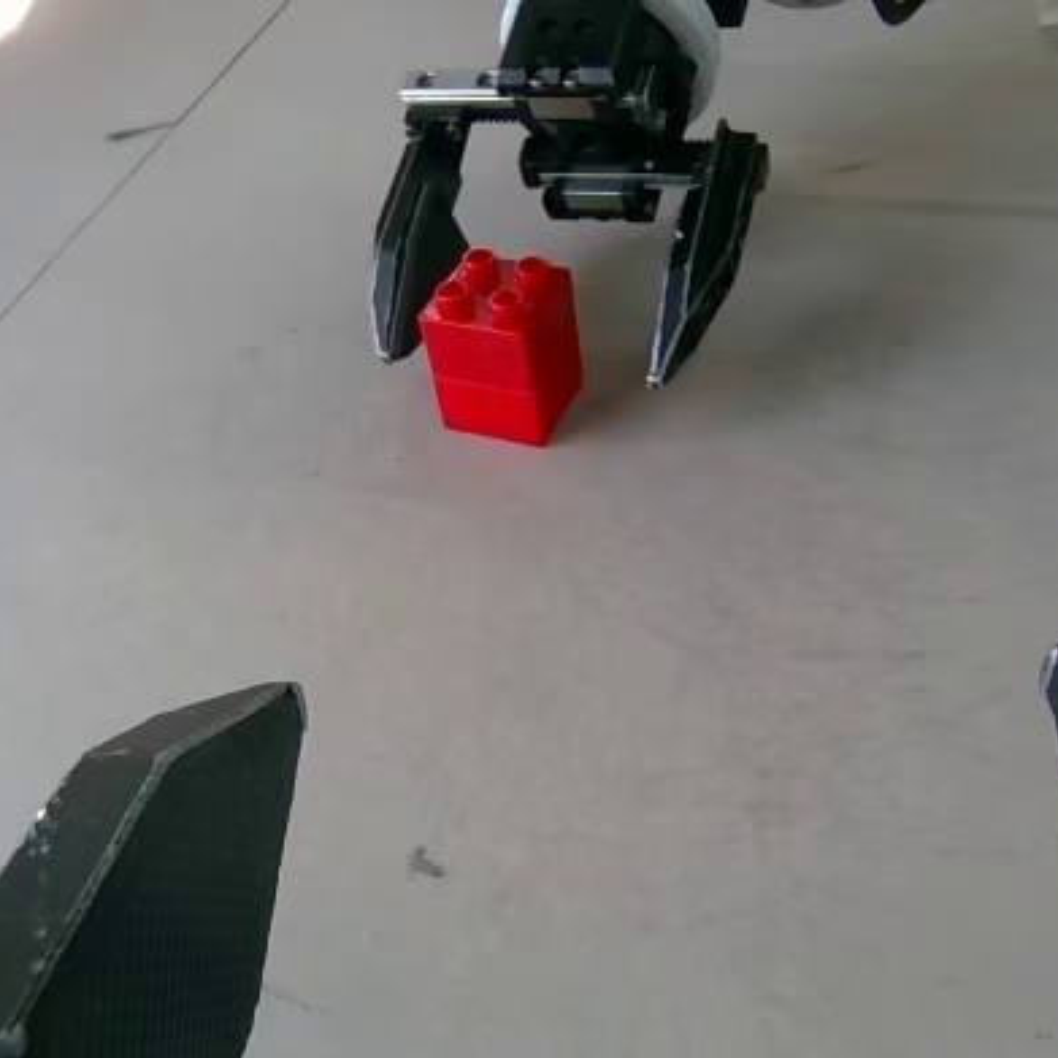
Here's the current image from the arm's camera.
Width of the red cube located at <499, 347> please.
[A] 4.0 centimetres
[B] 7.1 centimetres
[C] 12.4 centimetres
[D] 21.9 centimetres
A
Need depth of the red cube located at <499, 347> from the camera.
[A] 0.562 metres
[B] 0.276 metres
B
